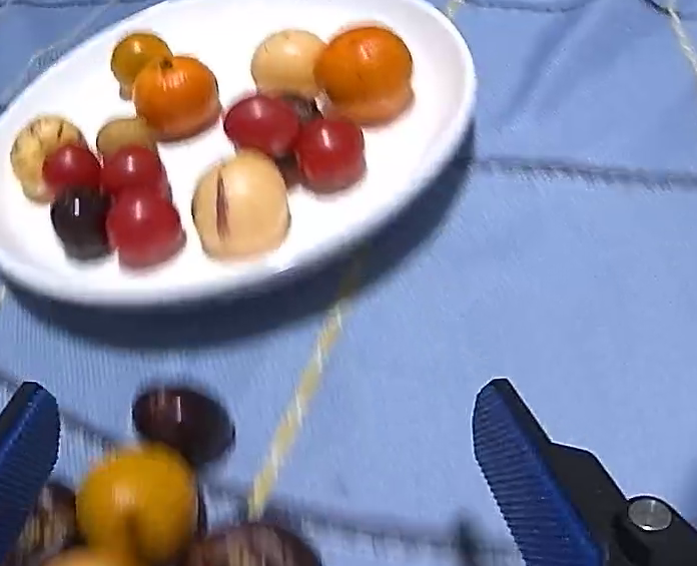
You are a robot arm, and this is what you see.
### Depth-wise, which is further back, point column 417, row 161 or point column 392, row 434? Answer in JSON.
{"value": "point column 417, row 161"}

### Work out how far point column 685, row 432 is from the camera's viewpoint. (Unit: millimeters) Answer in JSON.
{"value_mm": 181}

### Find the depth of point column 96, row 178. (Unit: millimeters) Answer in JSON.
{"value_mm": 263}

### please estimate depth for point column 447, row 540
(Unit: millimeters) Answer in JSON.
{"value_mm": 176}

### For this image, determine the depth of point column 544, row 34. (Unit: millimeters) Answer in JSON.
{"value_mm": 332}

